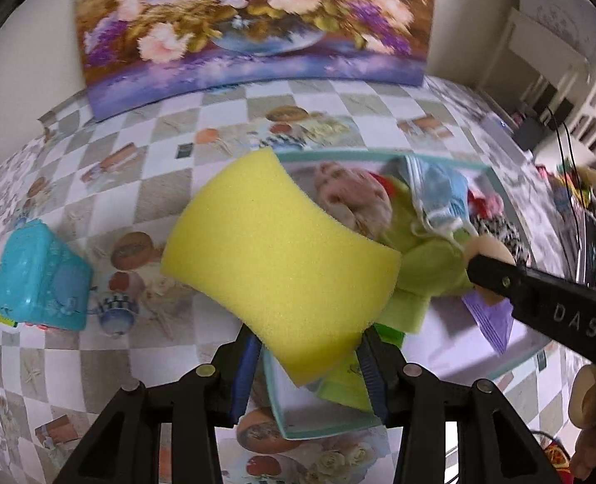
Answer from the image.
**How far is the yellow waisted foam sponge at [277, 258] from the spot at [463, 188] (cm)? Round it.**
20 cm

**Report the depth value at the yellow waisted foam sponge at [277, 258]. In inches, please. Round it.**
4 in

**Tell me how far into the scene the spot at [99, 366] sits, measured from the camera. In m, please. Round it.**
0.16 m

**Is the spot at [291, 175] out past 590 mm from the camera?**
no

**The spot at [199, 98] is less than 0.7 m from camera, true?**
yes

